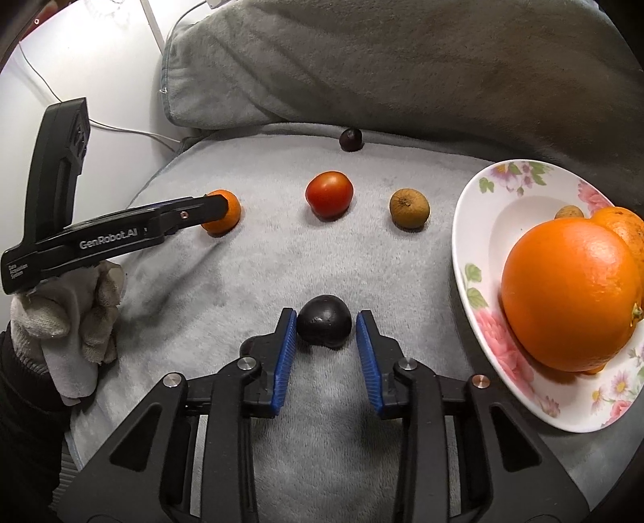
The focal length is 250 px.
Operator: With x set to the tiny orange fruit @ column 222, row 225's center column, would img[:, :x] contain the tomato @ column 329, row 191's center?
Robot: no
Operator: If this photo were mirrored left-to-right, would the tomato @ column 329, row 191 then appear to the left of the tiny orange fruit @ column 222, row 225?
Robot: yes
